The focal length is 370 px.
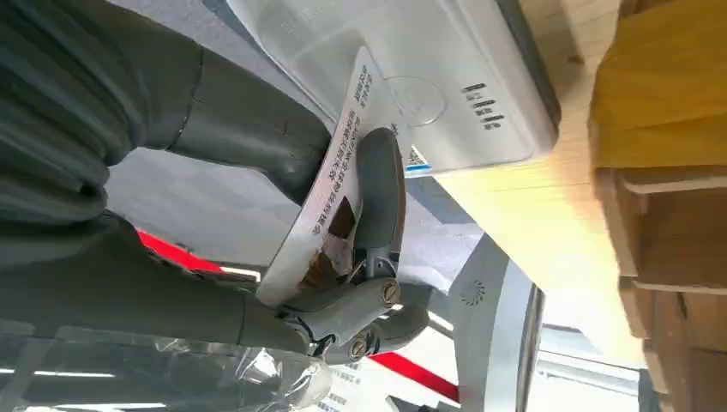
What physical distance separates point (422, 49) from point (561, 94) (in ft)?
0.229

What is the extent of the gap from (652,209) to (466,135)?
0.216 feet

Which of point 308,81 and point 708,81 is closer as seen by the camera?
point 708,81

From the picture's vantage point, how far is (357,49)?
129 mm

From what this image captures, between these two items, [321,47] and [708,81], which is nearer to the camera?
[708,81]

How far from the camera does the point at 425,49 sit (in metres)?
0.119

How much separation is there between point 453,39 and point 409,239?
234.9 centimetres

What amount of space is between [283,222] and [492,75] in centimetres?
293.8

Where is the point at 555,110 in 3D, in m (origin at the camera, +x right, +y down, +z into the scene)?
(0.073, -0.038, 0.141)

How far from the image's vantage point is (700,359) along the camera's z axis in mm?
152

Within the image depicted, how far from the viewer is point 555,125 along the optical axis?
14.1cm

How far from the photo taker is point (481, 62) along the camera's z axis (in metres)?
0.116

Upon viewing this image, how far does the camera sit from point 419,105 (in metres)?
0.142

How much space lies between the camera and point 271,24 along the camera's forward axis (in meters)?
0.135

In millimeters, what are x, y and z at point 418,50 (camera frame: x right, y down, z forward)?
(18, -52, 120)

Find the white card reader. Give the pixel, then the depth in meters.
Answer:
(411, 77), 0.131 meters

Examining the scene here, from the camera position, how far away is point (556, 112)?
0.141 m
